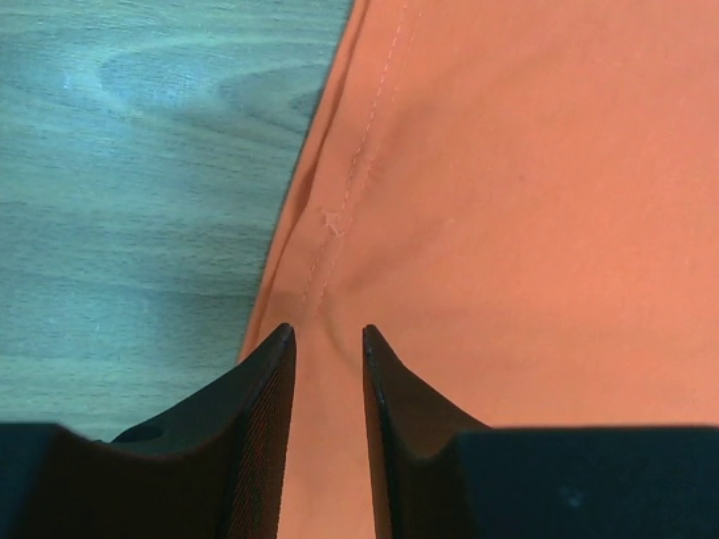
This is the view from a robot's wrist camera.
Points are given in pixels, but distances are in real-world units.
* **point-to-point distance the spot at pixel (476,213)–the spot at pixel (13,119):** 5.9 inches
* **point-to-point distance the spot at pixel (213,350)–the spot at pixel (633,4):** 7.4 inches
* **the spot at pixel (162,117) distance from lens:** 6.1 inches
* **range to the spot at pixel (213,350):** 7.0 inches
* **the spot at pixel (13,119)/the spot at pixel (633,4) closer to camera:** The spot at pixel (13,119)
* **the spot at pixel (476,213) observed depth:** 7.3 inches
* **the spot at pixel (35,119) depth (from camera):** 5.8 inches
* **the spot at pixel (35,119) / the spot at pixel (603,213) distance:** 7.7 inches
